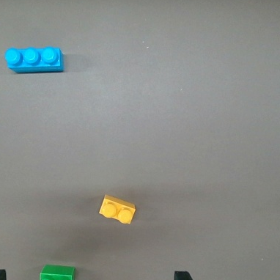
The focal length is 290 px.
Give me a length estimate for the yellow block at <118, 208>. -> The physical length of the yellow block at <118, 208> comes to roughly 63 millimeters.
The yellow block at <118, 208>: how wide? -> In reality, the yellow block at <118, 208> is 41 millimeters wide.
Tell me the distance from the viewpoint to the yellow block at <118, 208>. -> The camera is separated from the yellow block at <118, 208> by 526 millimeters.
